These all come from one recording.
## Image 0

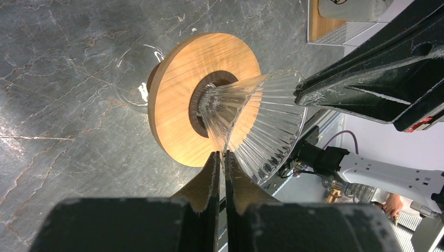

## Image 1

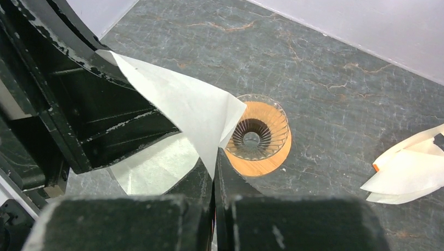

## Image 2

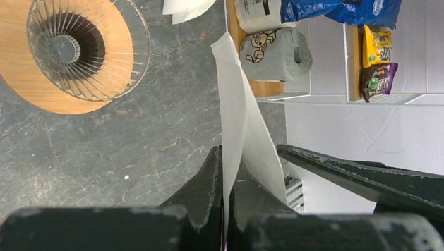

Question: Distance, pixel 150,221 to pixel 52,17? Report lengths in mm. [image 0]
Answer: About 269 mm.

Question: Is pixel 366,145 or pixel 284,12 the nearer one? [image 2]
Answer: The closer one is pixel 284,12.

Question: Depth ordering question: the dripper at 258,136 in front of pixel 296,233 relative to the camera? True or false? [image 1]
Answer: false

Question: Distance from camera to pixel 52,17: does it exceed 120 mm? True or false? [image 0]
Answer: true

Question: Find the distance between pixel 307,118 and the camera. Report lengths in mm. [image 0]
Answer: It's about 661 mm away.

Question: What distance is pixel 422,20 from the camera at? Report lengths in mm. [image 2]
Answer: It's about 584 mm away.

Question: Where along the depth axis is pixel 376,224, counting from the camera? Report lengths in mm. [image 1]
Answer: 33 mm.

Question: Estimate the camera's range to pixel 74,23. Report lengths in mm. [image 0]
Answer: 229 mm from the camera.

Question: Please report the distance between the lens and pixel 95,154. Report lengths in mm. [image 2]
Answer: Roughly 441 mm from the viewpoint.

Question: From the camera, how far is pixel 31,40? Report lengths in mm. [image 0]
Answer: Its depth is about 212 mm.

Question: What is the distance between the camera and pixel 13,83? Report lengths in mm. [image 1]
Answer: About 89 mm from the camera.

